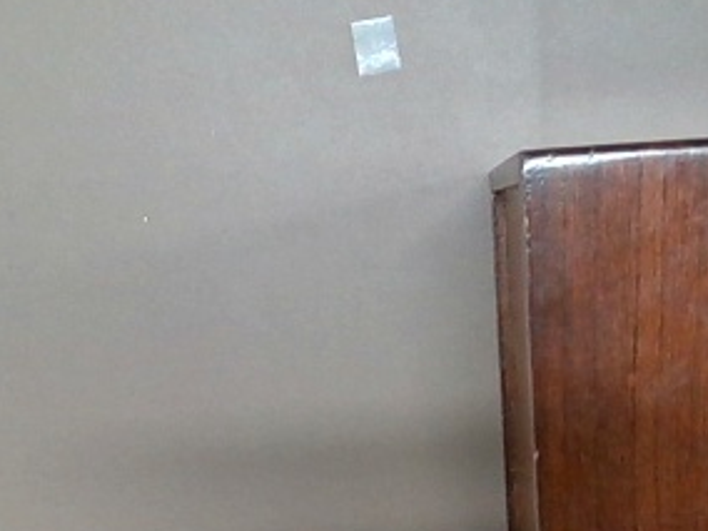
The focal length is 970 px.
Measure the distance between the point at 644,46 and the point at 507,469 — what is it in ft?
0.835

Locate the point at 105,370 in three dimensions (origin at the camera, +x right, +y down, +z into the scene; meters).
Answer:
(-0.150, 0.064, 0.586)

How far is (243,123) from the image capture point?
57.2cm

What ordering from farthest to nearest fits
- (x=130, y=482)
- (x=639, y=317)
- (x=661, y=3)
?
(x=130, y=482) > (x=661, y=3) > (x=639, y=317)

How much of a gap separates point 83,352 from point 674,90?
14.85 inches

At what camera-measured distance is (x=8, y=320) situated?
0.589m

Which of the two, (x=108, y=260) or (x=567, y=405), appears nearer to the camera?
(x=567, y=405)

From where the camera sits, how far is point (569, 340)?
1.172 ft

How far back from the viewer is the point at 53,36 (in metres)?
0.577

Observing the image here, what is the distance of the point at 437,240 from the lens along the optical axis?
568mm

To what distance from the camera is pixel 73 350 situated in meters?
0.587

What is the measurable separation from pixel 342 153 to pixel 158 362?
166 millimetres

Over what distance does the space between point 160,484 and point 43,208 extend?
0.590ft

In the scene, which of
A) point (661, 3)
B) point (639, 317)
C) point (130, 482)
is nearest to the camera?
point (639, 317)

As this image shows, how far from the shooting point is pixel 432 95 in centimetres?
56.4

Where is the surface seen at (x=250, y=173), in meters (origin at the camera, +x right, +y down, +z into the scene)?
(-0.060, -0.052, 0.574)

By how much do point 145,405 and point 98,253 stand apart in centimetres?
9.5

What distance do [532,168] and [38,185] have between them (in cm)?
33.8

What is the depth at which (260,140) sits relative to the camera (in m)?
0.572

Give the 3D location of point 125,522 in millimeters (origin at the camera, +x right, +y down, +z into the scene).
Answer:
(-142, 160, 590)

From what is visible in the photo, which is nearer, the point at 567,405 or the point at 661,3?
the point at 567,405

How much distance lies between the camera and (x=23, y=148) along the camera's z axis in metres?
0.582
